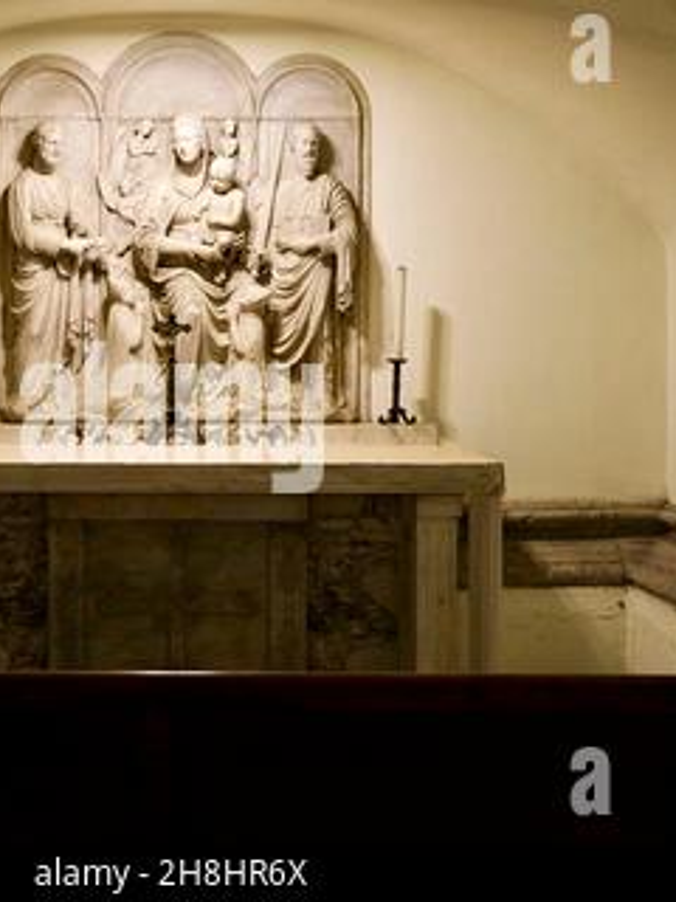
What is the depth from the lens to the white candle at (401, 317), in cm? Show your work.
Opposite edges: (403, 264), (400, 358)
Actual size across the view ≈ 40.3 cm
Size in pixels = sqrt((403 - 400)^2 + (358 - 264)^2) = 94 px
Focal length ≈ 1180 px
Distance from the camera = focal length * actual size / size in pixels = 1180 * 40.3 / 94 = 505.9 cm
